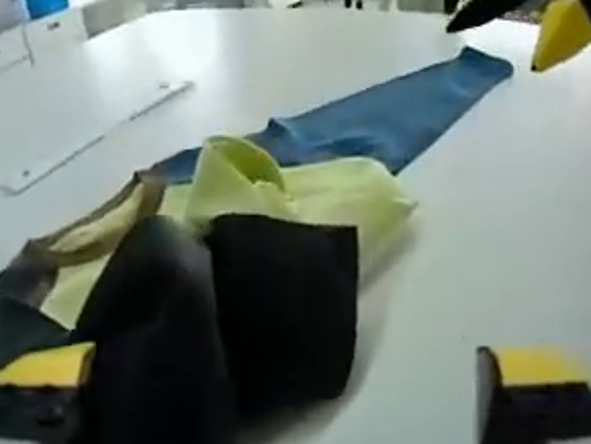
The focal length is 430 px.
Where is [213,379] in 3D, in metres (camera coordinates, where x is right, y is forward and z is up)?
(-0.032, 0.164, -0.064)

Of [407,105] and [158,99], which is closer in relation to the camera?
[407,105]

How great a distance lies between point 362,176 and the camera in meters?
0.315

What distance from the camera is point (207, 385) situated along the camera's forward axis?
0.530 ft

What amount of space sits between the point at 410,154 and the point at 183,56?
0.495 meters

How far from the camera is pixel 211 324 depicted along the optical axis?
17.0 centimetres

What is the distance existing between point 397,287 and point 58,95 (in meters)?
0.642

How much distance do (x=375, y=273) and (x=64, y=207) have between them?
280mm

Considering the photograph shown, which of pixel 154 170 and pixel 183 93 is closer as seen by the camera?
pixel 154 170

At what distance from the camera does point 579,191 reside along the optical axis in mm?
288

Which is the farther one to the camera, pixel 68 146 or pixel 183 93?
pixel 183 93

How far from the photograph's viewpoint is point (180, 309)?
16.5cm

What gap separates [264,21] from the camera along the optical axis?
2.686 ft

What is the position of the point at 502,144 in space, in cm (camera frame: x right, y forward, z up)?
(18.7, 35.4, 6.6)

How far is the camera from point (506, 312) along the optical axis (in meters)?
0.221

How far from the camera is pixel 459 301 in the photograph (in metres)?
0.233

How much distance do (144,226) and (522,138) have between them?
0.335 m
